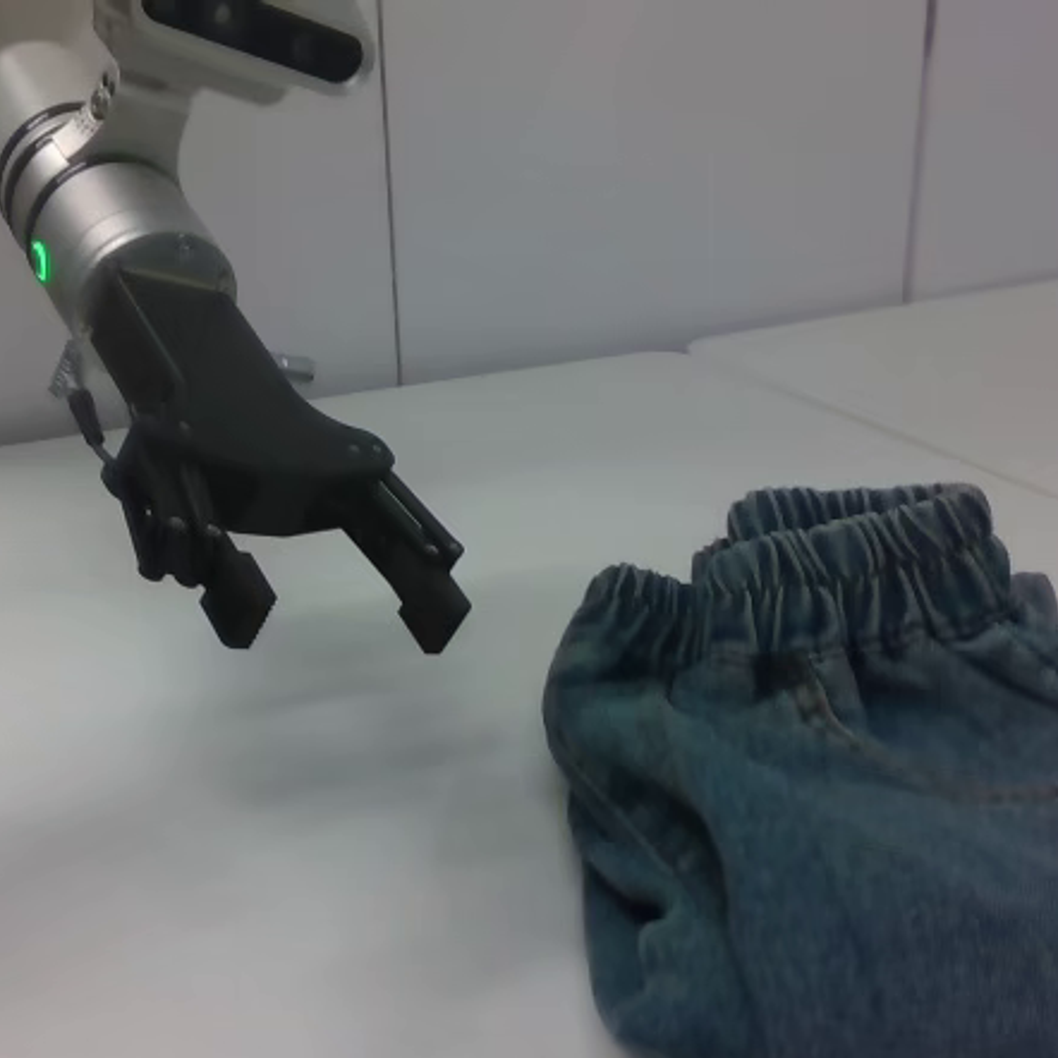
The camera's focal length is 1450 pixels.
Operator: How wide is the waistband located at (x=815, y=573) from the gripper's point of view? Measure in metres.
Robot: That'd be about 0.055m.
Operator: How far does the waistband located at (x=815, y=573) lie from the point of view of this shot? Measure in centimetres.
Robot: Looks like 45.7cm.
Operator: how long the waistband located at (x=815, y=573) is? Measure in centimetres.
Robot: Approximately 13.1cm.
